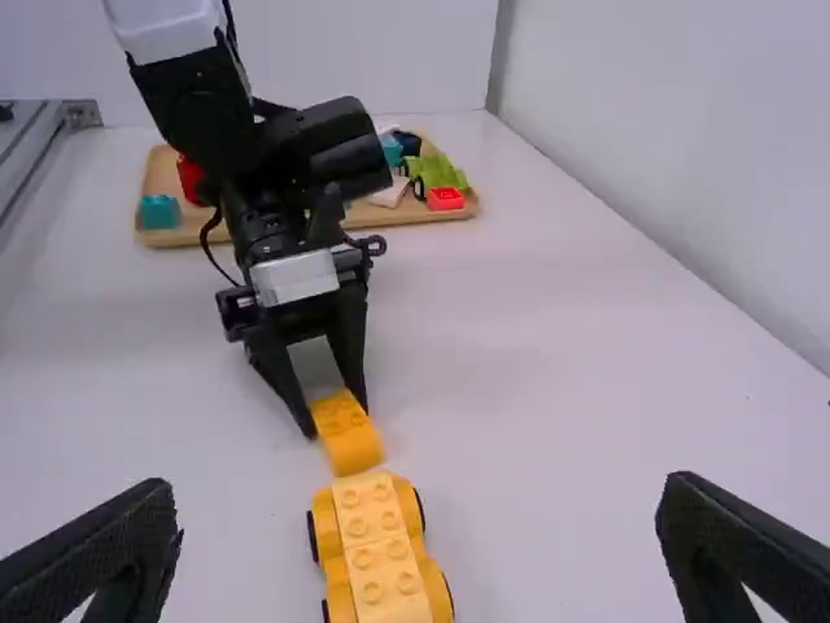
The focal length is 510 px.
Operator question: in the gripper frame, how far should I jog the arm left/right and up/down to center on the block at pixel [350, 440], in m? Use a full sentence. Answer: The sideways and vertical offset from the gripper's axis to the block at pixel [350, 440] is 0.042m left and 0.134m down.
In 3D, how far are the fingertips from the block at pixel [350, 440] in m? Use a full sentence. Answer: The block at pixel [350, 440] is located 0.229m from the end effector's fingertips.
